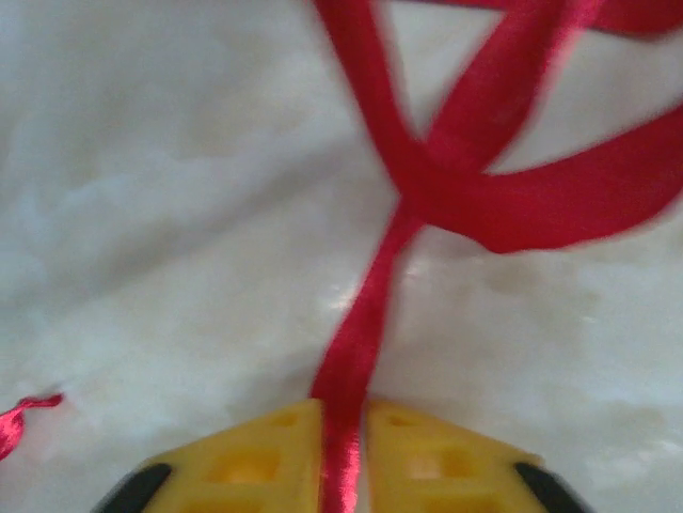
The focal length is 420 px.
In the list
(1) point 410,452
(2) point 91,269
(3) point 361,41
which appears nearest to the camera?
(1) point 410,452

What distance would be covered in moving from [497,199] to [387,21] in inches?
1.76

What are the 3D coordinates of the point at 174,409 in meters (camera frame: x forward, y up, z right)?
(0.108, -0.038, -0.043)

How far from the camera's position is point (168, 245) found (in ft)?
0.346

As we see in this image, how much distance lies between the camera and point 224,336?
0.339 feet

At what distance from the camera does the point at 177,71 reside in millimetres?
102

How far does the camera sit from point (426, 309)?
9.1 centimetres

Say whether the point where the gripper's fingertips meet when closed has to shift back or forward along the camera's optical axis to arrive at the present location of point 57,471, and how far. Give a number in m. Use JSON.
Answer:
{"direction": "forward", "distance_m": 0.025}

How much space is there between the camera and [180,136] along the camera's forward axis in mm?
103

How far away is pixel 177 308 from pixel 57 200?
0.151 ft

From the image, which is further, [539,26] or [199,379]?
[199,379]

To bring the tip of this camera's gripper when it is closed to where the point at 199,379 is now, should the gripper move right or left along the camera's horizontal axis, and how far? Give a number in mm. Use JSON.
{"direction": "left", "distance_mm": 37}

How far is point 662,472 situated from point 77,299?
0.142 meters

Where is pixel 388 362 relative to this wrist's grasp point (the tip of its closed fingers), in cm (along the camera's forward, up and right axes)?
(0.0, 1.3, 1.0)

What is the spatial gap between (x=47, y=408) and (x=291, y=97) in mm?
109

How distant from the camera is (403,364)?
0.305ft

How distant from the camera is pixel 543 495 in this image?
0.184 feet

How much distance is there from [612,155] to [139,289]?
0.366ft

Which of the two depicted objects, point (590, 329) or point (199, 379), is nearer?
point (590, 329)

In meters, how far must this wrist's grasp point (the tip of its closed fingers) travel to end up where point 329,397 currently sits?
0.006

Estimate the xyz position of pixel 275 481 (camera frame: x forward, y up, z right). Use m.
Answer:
(0.060, -0.032, -0.010)

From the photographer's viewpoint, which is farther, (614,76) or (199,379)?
(199,379)

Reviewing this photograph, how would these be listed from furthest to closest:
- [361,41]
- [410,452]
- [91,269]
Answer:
[91,269] > [361,41] > [410,452]

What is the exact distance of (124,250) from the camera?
0.109 metres

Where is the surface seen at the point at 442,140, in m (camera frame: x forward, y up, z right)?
(0.088, 0.025, 0.021)

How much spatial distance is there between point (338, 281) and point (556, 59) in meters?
0.063

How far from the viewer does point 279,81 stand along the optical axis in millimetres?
96
